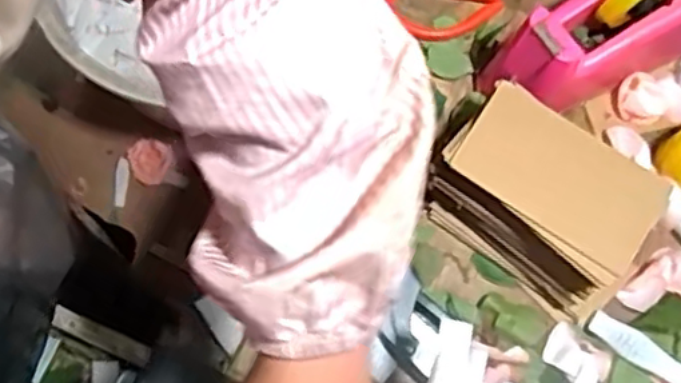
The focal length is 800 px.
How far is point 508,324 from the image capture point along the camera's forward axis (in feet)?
2.071

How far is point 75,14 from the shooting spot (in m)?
1.172

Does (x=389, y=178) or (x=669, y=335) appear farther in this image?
(x=669, y=335)

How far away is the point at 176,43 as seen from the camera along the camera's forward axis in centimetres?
31.6

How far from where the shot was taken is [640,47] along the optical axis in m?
0.654

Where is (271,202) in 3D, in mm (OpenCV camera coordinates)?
(-28, 4, 324)

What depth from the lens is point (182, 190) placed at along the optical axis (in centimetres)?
144.7

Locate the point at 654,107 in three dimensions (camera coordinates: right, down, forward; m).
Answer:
(0.260, -0.072, 0.691)

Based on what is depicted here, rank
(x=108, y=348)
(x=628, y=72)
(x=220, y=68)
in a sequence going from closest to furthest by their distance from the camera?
(x=220, y=68) < (x=108, y=348) < (x=628, y=72)

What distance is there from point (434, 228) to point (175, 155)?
34.32 inches

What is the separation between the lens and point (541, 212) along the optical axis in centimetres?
58.0

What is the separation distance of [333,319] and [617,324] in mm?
372

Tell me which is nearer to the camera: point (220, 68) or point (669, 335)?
point (220, 68)

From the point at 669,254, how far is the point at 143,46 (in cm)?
47.9

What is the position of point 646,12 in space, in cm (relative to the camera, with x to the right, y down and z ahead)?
(23.4, -13.9, 63.1)

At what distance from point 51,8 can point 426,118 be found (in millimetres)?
929

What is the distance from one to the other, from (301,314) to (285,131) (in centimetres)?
7.4

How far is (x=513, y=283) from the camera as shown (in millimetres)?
648

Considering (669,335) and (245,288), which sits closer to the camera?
(245,288)

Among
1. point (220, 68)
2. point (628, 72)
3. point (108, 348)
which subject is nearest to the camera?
point (220, 68)

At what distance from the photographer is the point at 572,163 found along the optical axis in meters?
0.597

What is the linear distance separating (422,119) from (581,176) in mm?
283

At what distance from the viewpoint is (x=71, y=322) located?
58.4 centimetres
